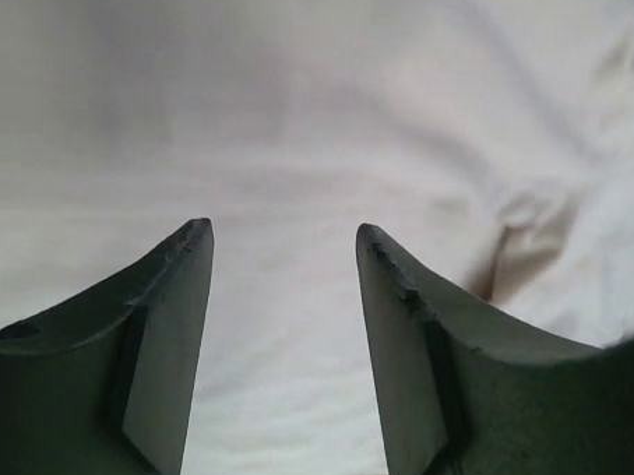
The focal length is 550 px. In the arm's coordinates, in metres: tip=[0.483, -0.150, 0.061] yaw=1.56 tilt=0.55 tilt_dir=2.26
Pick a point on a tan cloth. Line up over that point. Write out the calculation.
Tan cloth: at (119, 32)
Where the gripper would land: (230, 162)
Offset right in the image: about -0.031 m
Offset up in the image: about 0.047 m
Image right, in the arm's axes = (cos(yaw), sin(yaw)) = (cos(1.56), sin(1.56)) = (0.011, 1.000)
Image up, in the arm's axes = (-sin(yaw), cos(yaw)) = (-1.000, 0.011)
Move = offset right * image right + offset up * image up = -0.031 * (0.011, 1.000) + 0.047 * (-1.000, 0.011) = (-0.047, -0.030) m
Target = tip + move = (0.483, -0.150) + (-0.047, -0.030) = (0.436, -0.180) m
Distance to move = sqrt((-0.047)^2 + (-0.030)^2) = 0.056 m
Lined up before the move (within 0.02 m)? 0.056 >= 0.02, so no
